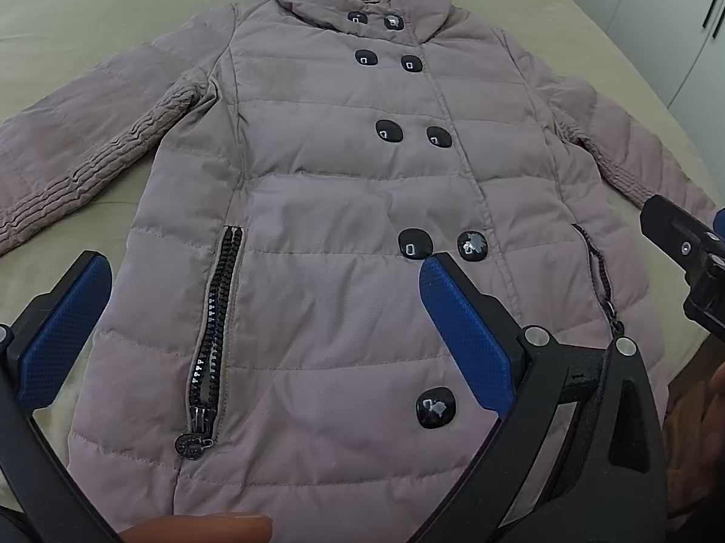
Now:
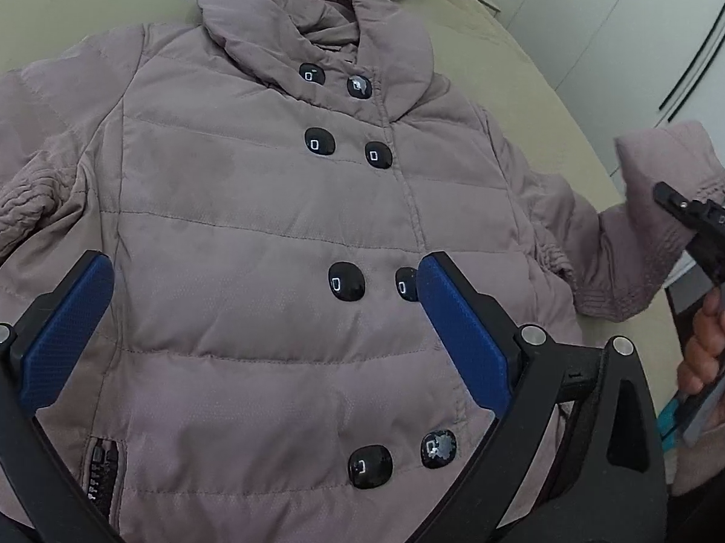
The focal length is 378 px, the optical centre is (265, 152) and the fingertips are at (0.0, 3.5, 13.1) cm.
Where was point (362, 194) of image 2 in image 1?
[398, 84]
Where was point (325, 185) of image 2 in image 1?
[371, 80]
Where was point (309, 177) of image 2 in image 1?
[359, 76]
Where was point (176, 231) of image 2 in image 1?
[275, 105]
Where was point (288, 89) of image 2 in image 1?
[340, 28]
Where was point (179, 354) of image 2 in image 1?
[281, 173]
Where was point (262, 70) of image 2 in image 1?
[320, 19]
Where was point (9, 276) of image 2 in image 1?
[171, 139]
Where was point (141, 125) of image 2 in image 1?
[244, 58]
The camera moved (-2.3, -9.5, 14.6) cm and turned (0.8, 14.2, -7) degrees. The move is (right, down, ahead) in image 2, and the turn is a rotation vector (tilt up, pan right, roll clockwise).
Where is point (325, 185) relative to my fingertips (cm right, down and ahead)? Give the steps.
Match in image 1: (371, 80)
Lens distortion: small
Corrected for the turn = (371, 80) rotated by (-0.8, -14.2, 7) degrees = (282, 95)
Shift in y = 95 - 185 = -90 px
Pixels from centre = 95 - 152 = -57 px
Depth = (focal length * move down - pixels from centre * move ahead) / shift = (378 * (-9.5) - (-57) * 14.6) / (-90) = (-3591 - (-832.2)) / (-90) = -2758.8 / (-90) = 30.7 cm
Right of the camera = (x - centre x) * depth / focal length = (325 - 265) * 30.7 / 378 = 4.9 cm
Down from the camera = (y - centre y) * depth / focal length = (185 - 152) * 30.7 / 378 = 2.7 cm
From the fingertips = (right, down, depth) - fingertips = (4.9, 2.7, 30.7) - (0.0, 3.5, 13.1) = (4.9, -0.8, 17.6) cm
Between the fingers? no
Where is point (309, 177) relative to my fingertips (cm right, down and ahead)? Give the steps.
Match in image 1: (359, 76)
Lens distortion: small
Corrected for the turn = (359, 76) rotated by (-0.8, -14.2, 7) degrees = (271, 90)
Shift in y = 90 - 177 = -87 px
Pixels from centre = 90 - 152 = -62 px
Depth = (focal length * move down - pixels from centre * move ahead) / shift = (378 * (-9.5) - (-62) * 14.6) / (-87) = (-3591 - (-905.2)) / (-87) = -2685.8 / (-87) = 30.9 cm
Right of the camera = (x - centre x) * depth / focal length = (309 - 265) * 30.9 / 378 = 3.6 cm
Down from the camera = (y - centre y) * depth / focal length = (177 - 152) * 30.9 / 378 = 2.0 cm
From the fingertips = (right, down, depth) - fingertips = (3.6, 2.0, 30.9) - (0.0, 3.5, 13.1) = (3.6, -1.5, 17.8) cm
Between the fingers? no
